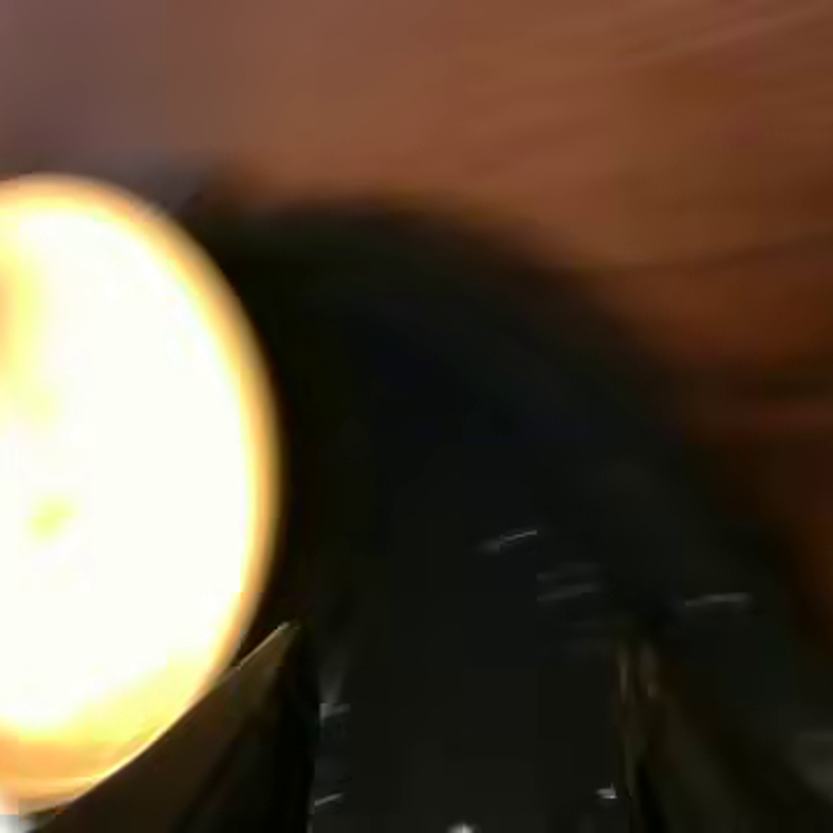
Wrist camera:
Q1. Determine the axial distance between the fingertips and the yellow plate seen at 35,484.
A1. roughly 0.149 m

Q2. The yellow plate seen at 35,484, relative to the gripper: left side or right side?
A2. left

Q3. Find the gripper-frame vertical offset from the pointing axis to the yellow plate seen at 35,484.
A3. 0.057 m down

